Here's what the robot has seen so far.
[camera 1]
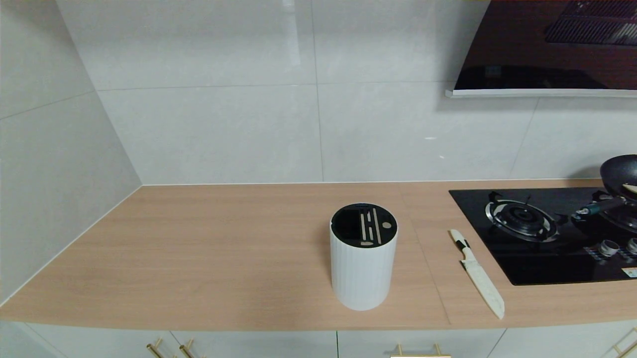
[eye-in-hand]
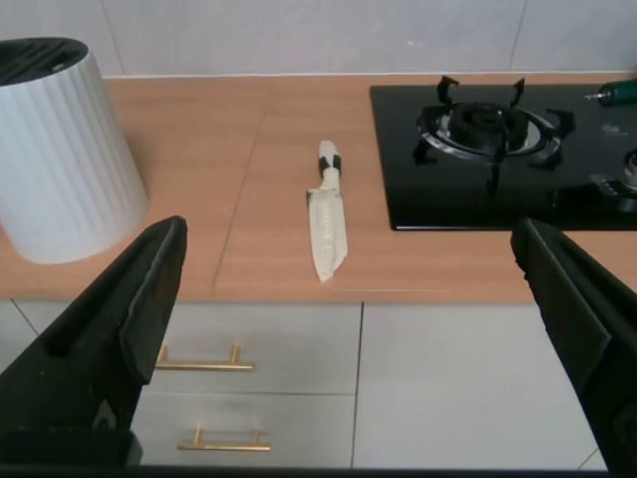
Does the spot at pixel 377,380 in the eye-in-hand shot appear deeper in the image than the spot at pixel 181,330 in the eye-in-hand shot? Yes
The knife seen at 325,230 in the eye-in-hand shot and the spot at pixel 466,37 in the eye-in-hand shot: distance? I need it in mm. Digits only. 598
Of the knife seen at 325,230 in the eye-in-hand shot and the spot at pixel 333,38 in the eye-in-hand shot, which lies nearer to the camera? knife seen at 325,230 in the eye-in-hand shot
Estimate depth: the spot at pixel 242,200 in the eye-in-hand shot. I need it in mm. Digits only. 541
